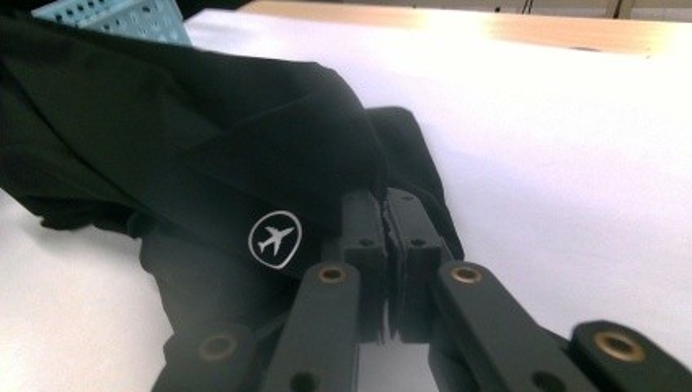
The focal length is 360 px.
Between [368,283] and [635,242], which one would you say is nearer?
[368,283]

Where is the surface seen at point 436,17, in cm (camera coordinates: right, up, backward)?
(10.8, 21.1, -41.8)

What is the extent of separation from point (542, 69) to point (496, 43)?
5.8 cm

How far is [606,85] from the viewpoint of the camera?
9.48 inches

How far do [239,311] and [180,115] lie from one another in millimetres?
91

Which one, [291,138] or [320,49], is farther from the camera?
[320,49]

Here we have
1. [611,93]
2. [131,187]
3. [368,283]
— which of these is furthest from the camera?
[611,93]

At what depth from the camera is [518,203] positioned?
19.1cm

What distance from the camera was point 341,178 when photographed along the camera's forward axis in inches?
5.03

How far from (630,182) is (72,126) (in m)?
0.281

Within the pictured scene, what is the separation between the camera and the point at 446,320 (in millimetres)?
65

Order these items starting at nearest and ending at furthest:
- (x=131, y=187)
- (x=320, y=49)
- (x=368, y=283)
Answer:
(x=368, y=283) < (x=131, y=187) < (x=320, y=49)

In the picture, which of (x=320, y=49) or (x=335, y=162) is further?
(x=320, y=49)

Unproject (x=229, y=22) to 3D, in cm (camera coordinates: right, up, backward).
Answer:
(-16.7, 24.9, -50.6)

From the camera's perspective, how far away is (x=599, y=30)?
1.069 ft

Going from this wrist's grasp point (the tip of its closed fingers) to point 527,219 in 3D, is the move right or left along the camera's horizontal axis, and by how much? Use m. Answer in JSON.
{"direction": "right", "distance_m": 0.086}

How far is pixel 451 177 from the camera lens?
0.214m

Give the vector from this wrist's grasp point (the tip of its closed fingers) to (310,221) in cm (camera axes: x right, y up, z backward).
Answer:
(-2.1, -0.3, -1.7)

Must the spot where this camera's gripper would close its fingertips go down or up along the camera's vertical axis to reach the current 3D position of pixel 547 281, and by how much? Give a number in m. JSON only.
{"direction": "down", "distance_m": 0.032}

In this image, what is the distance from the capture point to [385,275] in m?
0.081

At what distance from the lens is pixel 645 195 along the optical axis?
0.178 meters

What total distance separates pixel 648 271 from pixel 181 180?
204mm

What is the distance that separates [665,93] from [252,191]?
0.856ft

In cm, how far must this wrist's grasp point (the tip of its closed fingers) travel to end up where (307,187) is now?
3.2

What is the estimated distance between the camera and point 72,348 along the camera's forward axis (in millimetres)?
187

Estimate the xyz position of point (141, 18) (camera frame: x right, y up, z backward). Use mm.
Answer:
(-214, 185, -369)
